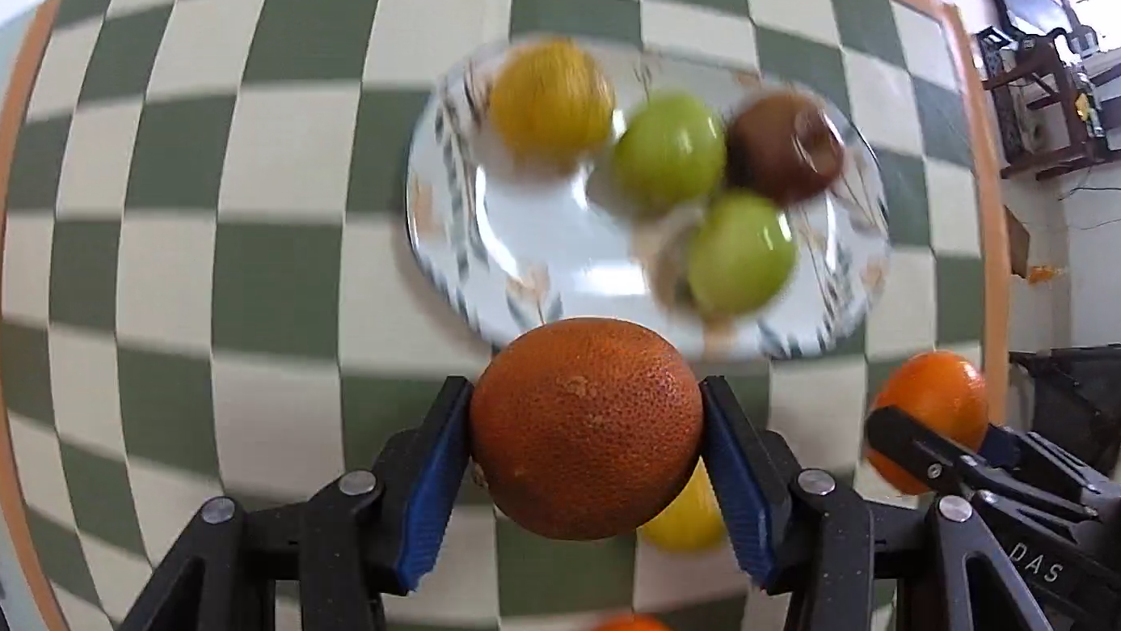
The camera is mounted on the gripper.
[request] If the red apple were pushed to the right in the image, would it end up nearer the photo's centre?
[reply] no
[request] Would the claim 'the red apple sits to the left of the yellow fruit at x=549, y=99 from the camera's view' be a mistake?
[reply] yes
